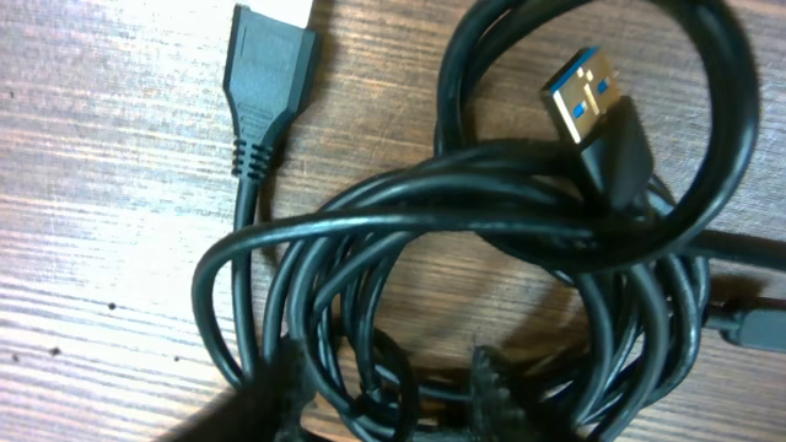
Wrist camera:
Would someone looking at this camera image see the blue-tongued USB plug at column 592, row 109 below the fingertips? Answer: No.
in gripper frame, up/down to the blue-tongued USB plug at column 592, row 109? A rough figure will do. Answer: Go 6cm up.
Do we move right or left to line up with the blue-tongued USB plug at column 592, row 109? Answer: Right, I think.
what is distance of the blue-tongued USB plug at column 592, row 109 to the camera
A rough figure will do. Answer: It's roughly 8cm from the lens.
